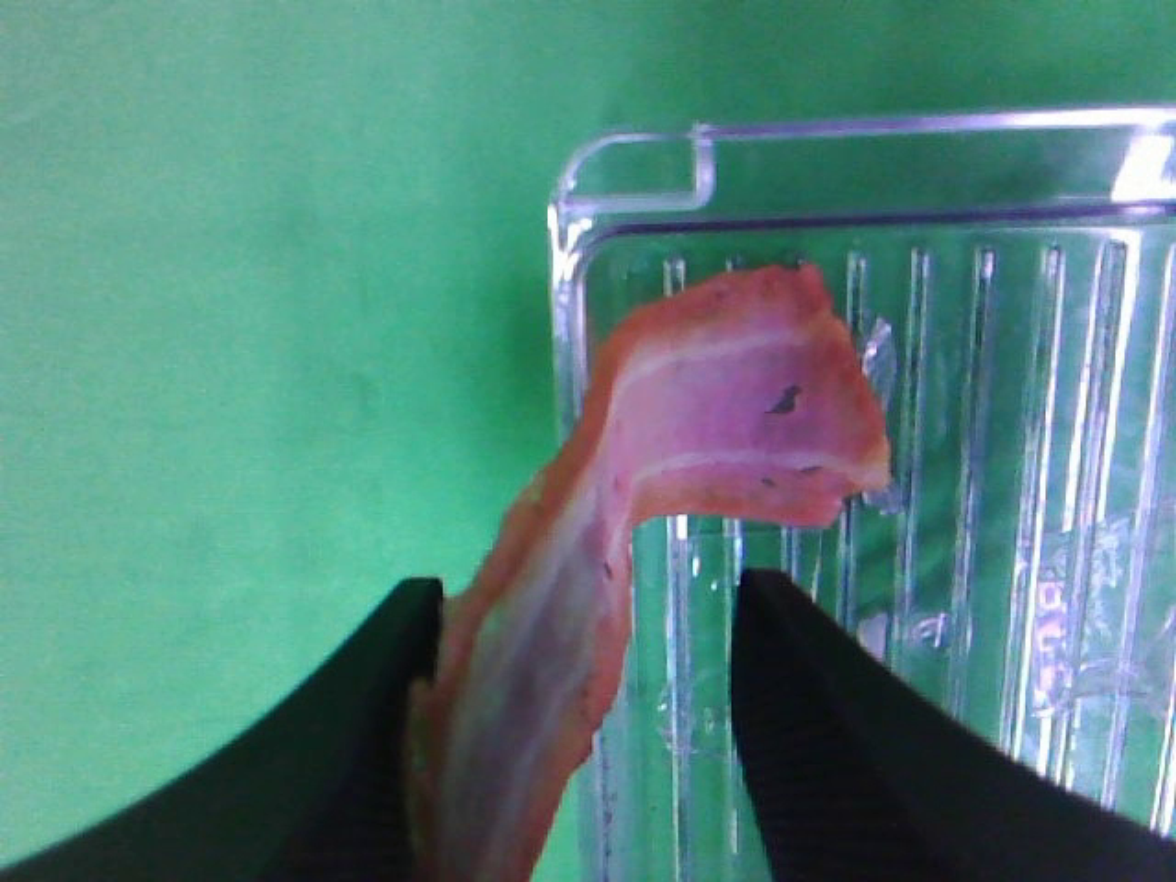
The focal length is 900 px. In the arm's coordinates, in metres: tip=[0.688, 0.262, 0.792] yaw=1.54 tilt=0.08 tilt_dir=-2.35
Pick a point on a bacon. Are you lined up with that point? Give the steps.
Bacon: pixel (728, 403)
Where the gripper would land: (584, 639)
Gap right in the image ≈ 0.025 m
Gap up in the image ≈ 0.016 m
Image right, in the arm's axes = (cos(yaw), sin(yaw)) = (cos(1.54), sin(1.54)) = (0.031, 1.000)
Image up, in the arm's axes = (-sin(yaw), cos(yaw)) = (-1.000, 0.031)
Move = gap right · image right + gap up · image up = 0.025 · (0.031, 1.000) + 0.016 · (-1.000, 0.031) = (-0.015, 0.025) m
New position = tip + move = (0.688, 0.262) + (-0.015, 0.025) = (0.673, 0.287) m
Length of the move = √((-0.015)² + 0.025²) = 0.029 m
Lined up (within 0.02 m)? 0.029 ≥ 0.02, so no
